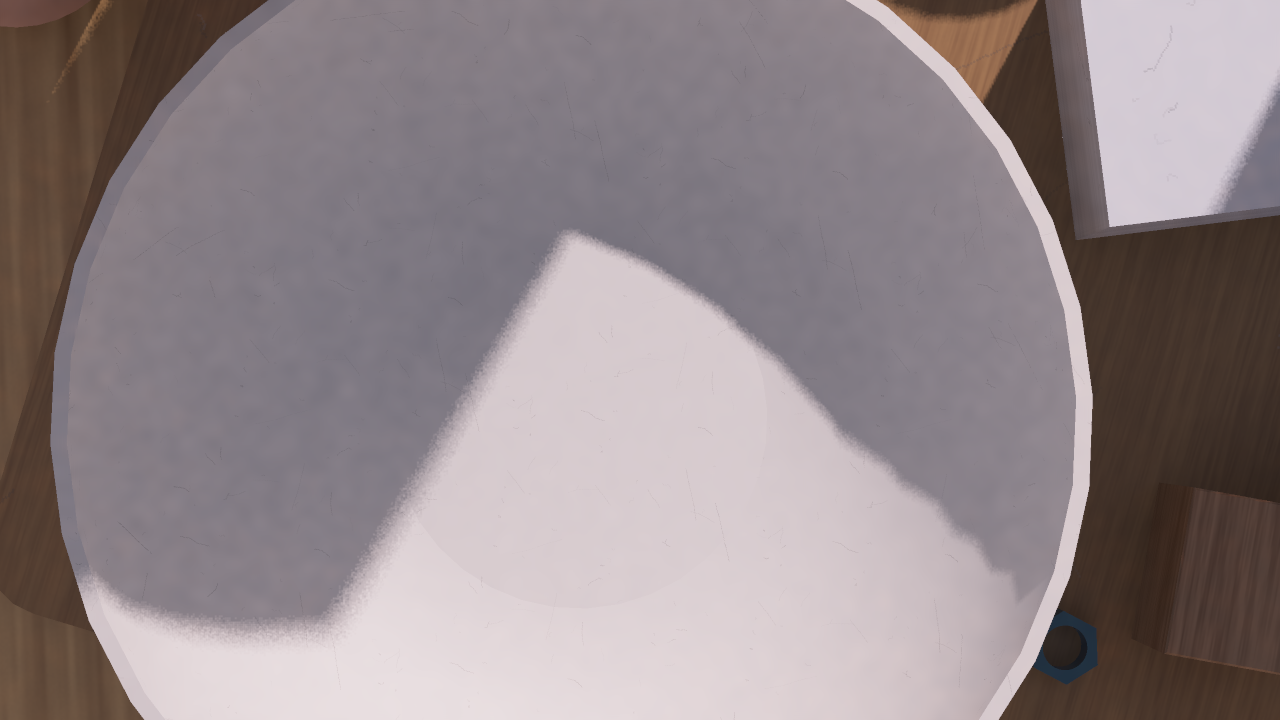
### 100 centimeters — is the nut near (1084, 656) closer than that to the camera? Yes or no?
Yes.

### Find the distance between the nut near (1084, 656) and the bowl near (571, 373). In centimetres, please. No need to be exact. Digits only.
12

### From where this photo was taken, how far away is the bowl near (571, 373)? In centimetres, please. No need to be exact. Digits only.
50

